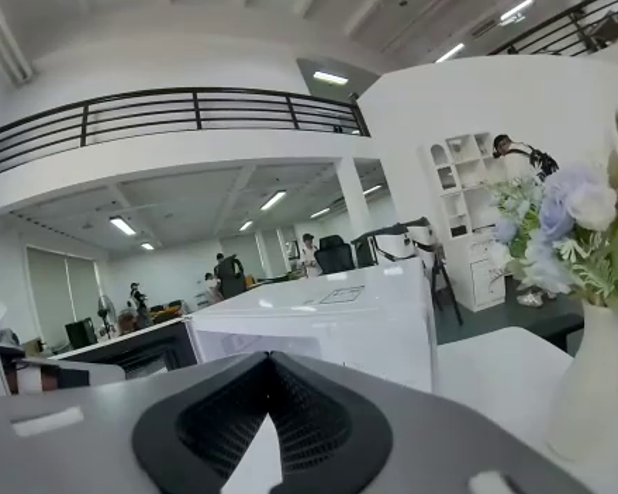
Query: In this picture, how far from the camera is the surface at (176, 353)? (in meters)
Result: 0.339 meters.
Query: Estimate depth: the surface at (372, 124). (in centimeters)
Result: 380.5 centimeters.
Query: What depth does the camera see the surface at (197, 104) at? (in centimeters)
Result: 253.1 centimeters.
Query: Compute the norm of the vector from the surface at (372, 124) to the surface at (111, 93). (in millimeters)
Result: 4388 millimeters.
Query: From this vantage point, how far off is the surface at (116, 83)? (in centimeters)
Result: 191.0 centimeters.
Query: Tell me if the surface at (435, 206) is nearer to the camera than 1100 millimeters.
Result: No.
